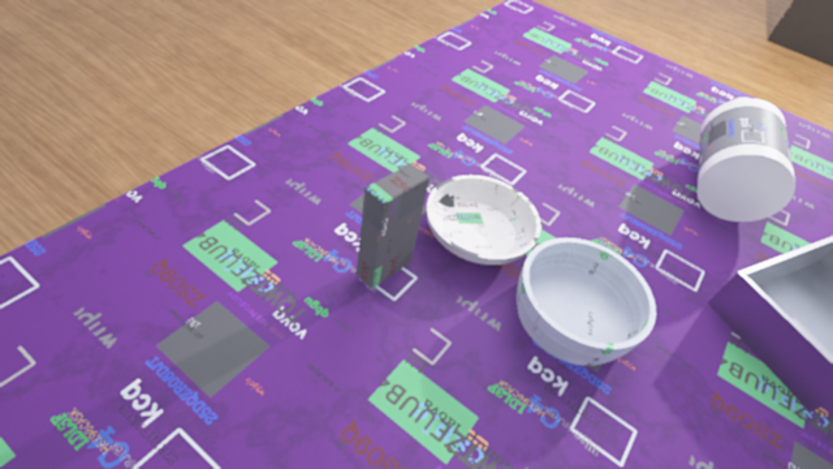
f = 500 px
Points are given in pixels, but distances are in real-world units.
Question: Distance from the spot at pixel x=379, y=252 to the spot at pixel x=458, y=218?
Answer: 9.9 cm

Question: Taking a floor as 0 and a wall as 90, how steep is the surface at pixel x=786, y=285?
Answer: 0 deg

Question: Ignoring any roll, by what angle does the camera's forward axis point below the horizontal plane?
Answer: 47 deg

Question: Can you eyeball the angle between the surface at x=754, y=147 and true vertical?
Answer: 70 deg

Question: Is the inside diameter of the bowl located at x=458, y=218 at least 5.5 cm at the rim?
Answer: yes

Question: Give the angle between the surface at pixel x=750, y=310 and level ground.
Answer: 90 deg

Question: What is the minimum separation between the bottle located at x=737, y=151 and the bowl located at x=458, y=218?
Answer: 16.4 cm

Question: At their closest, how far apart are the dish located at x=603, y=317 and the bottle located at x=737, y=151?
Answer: 14.5 cm

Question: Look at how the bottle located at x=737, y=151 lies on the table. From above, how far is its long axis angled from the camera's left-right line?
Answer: 66 deg

